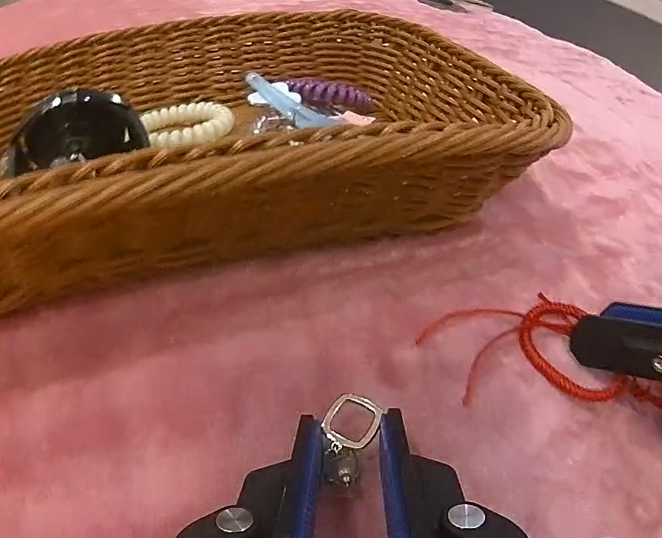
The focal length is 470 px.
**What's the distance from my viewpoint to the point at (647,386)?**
That's 143 mm.

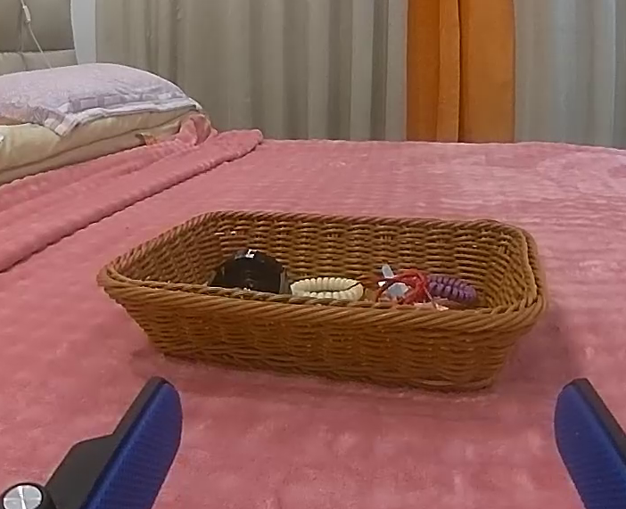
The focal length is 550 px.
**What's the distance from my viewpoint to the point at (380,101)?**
That's 2071 mm.

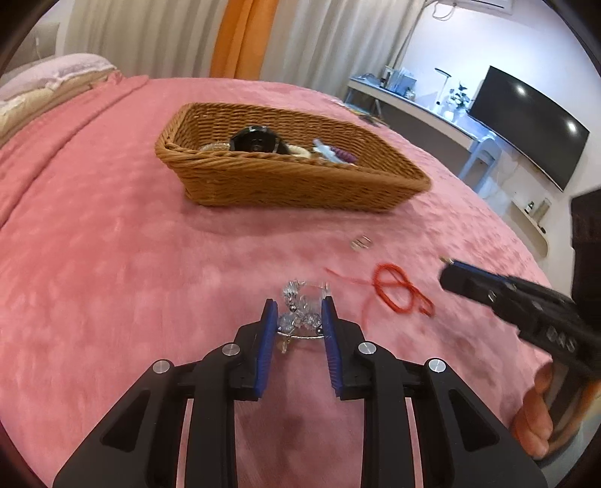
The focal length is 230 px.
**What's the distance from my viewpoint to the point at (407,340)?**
That's 148 mm.

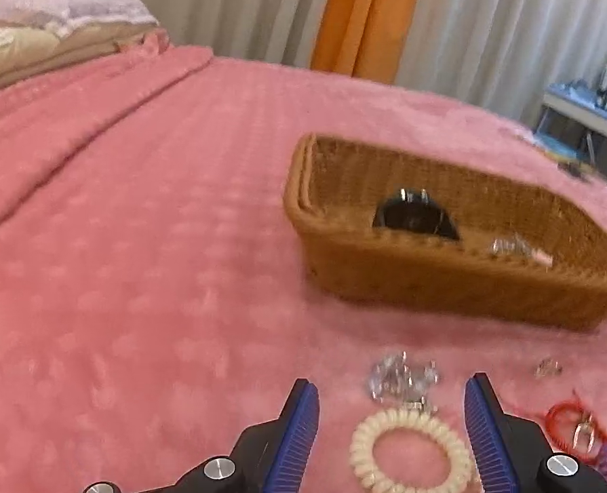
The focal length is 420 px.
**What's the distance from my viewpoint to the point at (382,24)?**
That's 1793 mm.

